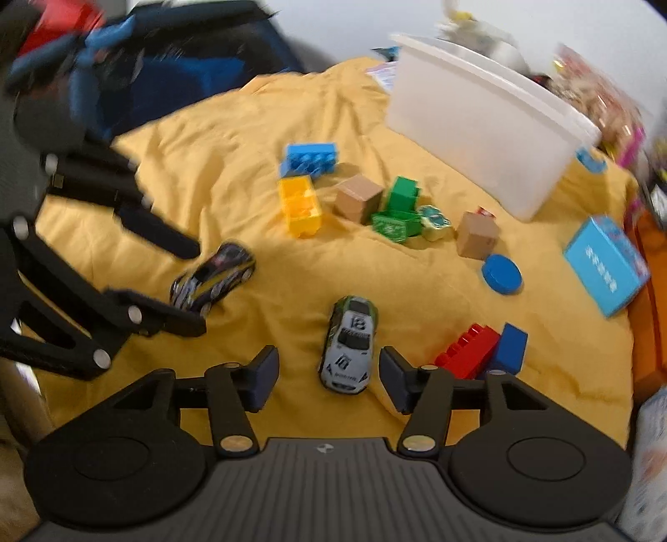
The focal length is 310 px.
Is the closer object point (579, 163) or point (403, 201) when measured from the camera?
point (403, 201)

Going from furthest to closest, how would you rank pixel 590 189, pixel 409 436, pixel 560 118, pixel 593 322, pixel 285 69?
1. pixel 285 69
2. pixel 590 189
3. pixel 593 322
4. pixel 560 118
5. pixel 409 436

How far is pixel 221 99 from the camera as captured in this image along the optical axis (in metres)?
0.37

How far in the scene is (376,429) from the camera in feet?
0.50

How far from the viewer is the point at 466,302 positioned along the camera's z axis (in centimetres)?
21.8

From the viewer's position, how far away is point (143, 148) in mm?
262

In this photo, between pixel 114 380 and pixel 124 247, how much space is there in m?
0.11

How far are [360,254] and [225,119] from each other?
25.8 cm

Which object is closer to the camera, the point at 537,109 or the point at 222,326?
the point at 222,326

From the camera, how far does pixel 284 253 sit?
221 mm

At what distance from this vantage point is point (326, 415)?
0.510 feet

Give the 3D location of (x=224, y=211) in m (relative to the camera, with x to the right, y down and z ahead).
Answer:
(-0.087, -0.057, 0.238)

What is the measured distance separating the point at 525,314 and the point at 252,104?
408mm

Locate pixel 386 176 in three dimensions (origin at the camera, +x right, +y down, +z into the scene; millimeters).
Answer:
(57, -107, 302)

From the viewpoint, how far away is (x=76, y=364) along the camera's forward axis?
76mm

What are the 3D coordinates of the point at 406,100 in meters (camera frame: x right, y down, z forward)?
(0.096, -0.229, 0.339)

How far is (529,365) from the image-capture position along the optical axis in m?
0.19

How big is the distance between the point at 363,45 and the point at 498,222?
30.81 inches

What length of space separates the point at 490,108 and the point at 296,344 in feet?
0.98

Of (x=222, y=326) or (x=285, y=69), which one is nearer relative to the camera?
(x=222, y=326)

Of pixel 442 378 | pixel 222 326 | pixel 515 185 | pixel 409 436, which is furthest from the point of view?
pixel 515 185

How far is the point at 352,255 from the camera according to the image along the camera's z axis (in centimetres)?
22.9

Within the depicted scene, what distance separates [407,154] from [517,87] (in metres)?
0.16
